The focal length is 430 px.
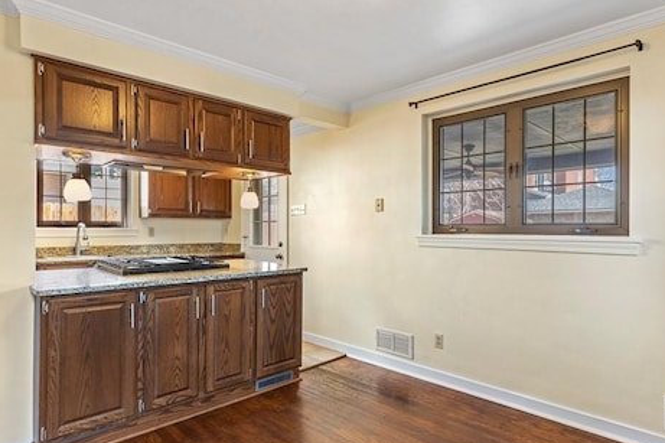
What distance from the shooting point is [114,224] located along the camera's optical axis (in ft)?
16.7

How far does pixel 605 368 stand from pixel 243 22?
3.10 meters

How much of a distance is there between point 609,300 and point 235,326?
98.9 inches

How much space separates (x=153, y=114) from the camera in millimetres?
2928

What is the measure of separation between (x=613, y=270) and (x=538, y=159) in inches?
35.8

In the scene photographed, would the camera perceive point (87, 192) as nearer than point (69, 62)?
No

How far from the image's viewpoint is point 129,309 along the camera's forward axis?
8.50ft

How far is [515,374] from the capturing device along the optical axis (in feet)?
10.1

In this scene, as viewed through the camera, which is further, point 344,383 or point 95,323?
point 344,383

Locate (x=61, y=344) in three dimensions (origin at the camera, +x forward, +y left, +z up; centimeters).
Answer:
(235, 148, -67)

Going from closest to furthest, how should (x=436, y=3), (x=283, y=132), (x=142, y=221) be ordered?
(x=436, y=3)
(x=283, y=132)
(x=142, y=221)

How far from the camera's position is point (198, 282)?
2.92m

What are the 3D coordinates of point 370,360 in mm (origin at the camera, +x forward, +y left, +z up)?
(4086, -364, -1338)

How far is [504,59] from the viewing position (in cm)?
315

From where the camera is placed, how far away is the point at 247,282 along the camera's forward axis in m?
3.23

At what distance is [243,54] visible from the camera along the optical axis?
3090mm

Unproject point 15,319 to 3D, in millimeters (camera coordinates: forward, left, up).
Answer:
(2396, 1765, -548)

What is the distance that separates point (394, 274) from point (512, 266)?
111 cm

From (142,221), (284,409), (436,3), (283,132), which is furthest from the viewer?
(142,221)

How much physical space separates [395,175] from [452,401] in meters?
1.95

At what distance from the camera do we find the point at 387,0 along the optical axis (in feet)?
7.78

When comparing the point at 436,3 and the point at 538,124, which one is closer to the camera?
the point at 436,3

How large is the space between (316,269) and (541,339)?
8.04 ft
